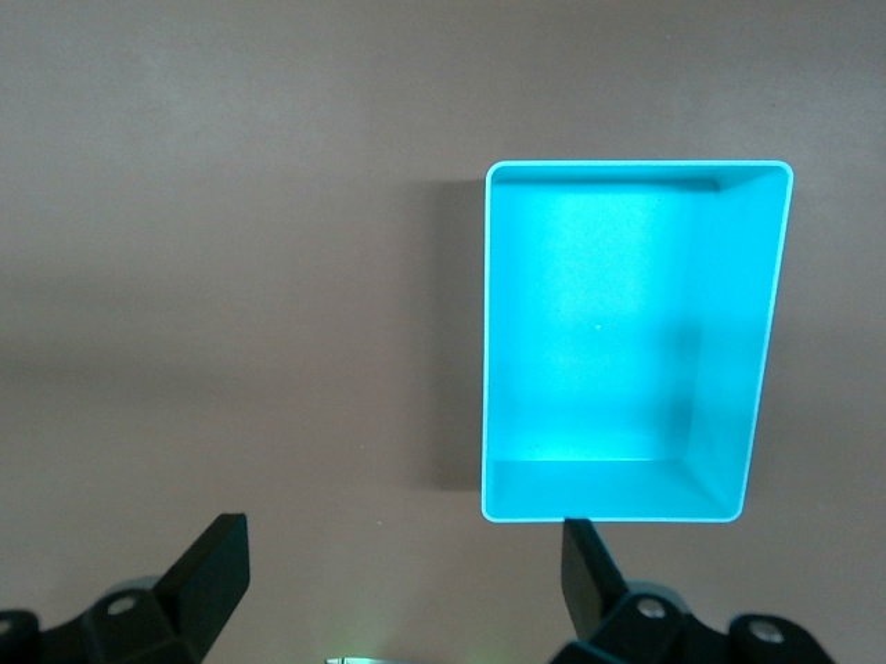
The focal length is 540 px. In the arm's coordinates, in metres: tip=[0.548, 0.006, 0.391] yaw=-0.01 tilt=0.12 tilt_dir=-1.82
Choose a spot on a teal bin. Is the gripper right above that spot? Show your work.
Teal bin: at (631, 270)
Where the gripper would land: (442, 304)
Error right in the image ≈ 0.190 m
Error up in the image ≈ 0.034 m
Image right, in the arm's axes = (cos(yaw), sin(yaw)) = (cos(-0.01), sin(-0.01)) = (1.000, -0.010)
Image up, in the arm's axes = (-sin(yaw), cos(yaw)) = (0.010, 1.000)
Move = error right × image right + error up × image up = 0.190 × (1.000, -0.010) + 0.034 × (0.010, 1.000) = (0.190, 0.032) m
New position = tip + move = (0.548, 0.006) + (0.190, 0.032) = (0.738, 0.038) m
Length of the move = √(0.190² + 0.032²) = 0.193 m
Lined up (within 0.02 m)? 0.193 ≥ 0.02, so no
